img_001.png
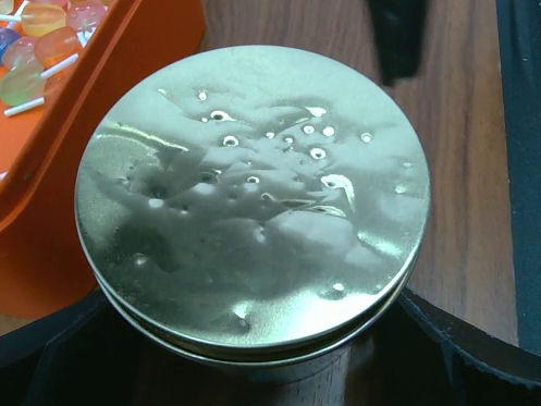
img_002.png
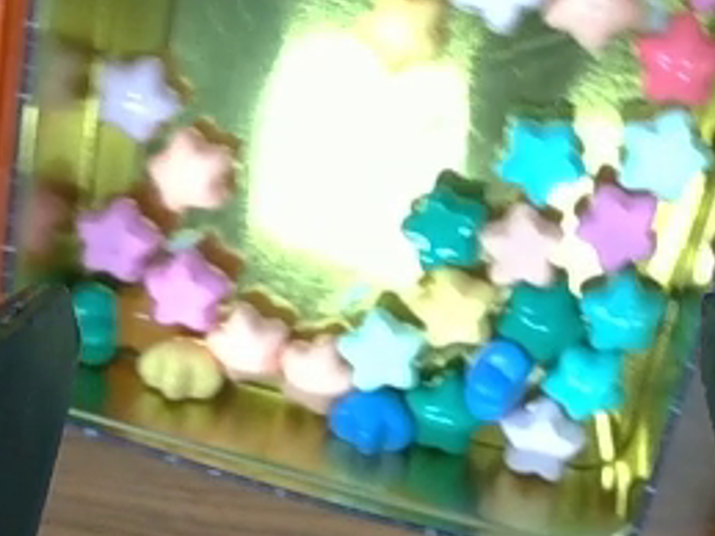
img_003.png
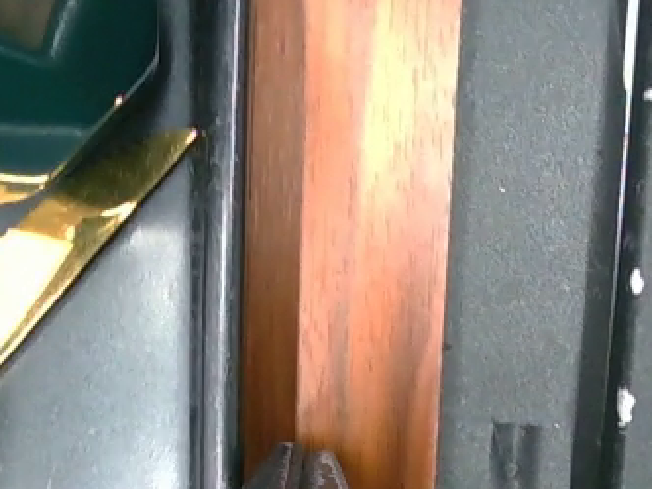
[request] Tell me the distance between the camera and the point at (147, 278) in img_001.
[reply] 8.6 cm
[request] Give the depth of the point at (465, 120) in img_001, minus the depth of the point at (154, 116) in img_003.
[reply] 3.9 cm
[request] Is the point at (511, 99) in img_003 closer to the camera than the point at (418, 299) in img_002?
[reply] yes
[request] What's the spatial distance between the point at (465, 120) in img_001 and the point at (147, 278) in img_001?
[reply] 16.4 cm
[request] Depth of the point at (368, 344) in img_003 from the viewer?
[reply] 14.7 cm
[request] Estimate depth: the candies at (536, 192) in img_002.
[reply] 28.2 cm
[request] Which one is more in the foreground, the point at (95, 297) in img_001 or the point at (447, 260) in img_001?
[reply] the point at (95, 297) in img_001
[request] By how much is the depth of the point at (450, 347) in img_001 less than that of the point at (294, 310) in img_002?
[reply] 23.5 cm
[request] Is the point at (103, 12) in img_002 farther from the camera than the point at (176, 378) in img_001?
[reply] yes
